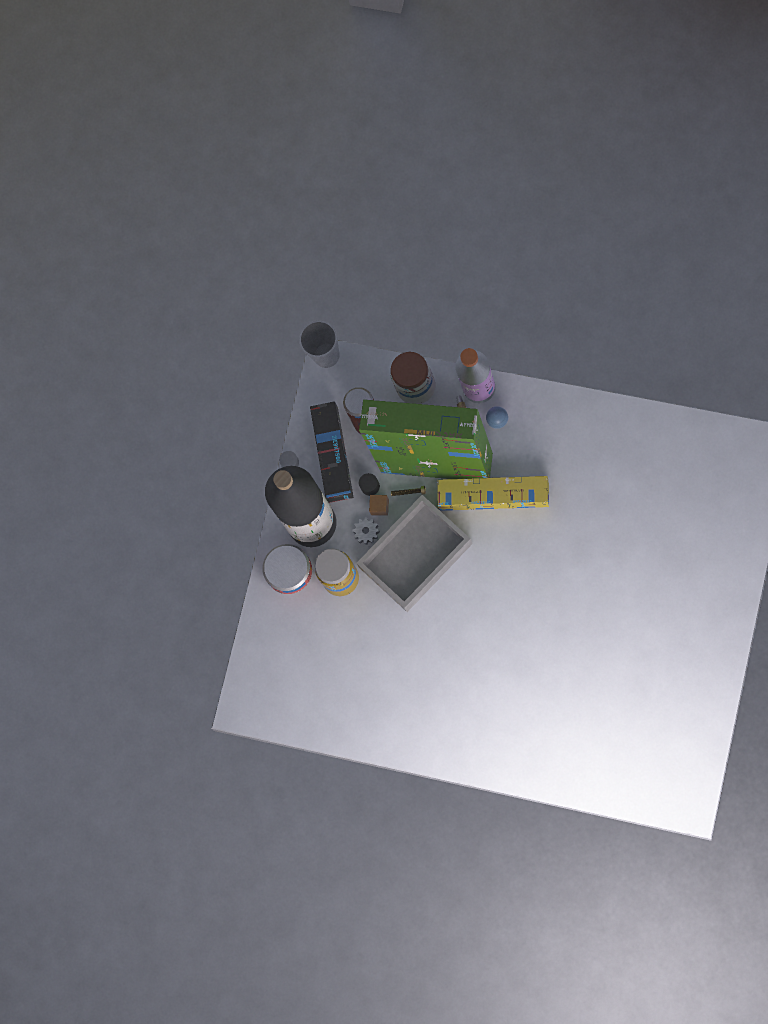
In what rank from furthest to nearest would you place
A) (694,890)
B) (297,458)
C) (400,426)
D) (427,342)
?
1. (427,342)
2. (694,890)
3. (297,458)
4. (400,426)

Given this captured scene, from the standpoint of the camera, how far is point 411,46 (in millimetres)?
5719

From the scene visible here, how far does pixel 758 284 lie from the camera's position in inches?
215.54

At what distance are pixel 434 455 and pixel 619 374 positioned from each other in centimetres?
121.9

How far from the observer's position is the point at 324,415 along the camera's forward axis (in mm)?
4510

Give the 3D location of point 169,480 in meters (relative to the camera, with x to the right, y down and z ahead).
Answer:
(-0.471, -0.069, 5.545)

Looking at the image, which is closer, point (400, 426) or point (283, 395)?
point (400, 426)

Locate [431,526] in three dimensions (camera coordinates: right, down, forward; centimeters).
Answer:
(8.4, 2.6, 447.0)

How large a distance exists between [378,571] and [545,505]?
317 millimetres

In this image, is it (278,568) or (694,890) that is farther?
(694,890)

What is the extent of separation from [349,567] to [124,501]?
128.8 centimetres

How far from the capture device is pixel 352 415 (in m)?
4.406

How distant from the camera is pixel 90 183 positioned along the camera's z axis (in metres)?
5.743

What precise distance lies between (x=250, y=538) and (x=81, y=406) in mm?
498

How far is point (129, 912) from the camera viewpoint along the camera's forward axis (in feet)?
17.467

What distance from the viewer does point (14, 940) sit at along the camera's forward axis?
17.526 ft

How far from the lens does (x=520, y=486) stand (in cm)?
443.2
